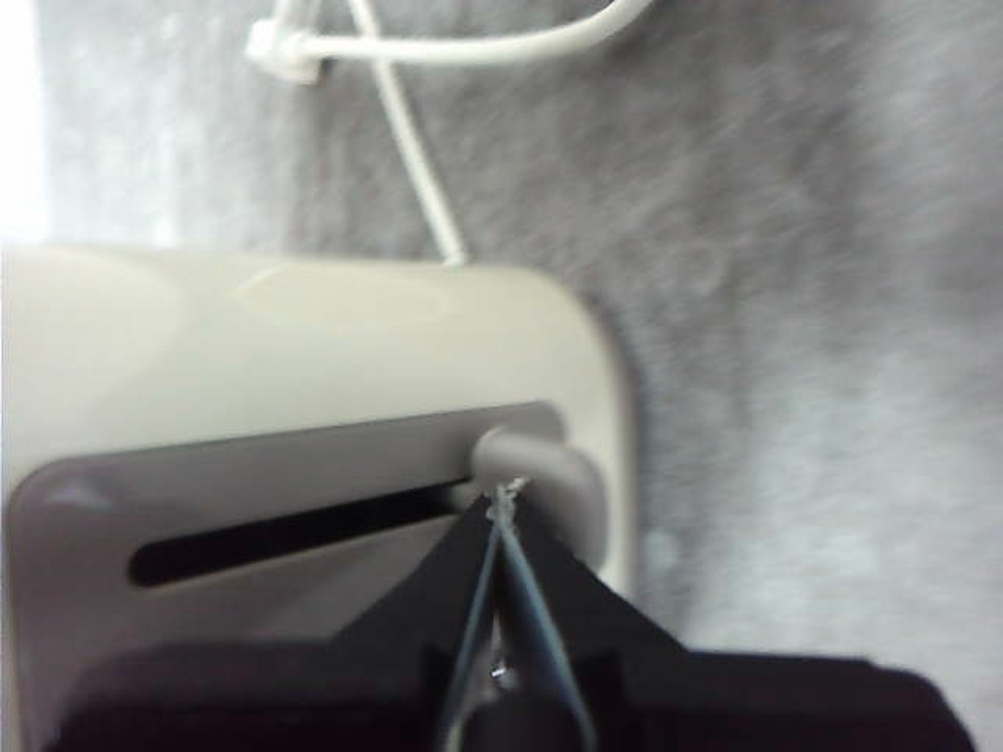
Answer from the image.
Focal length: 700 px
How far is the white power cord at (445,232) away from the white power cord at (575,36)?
~3.6 inches
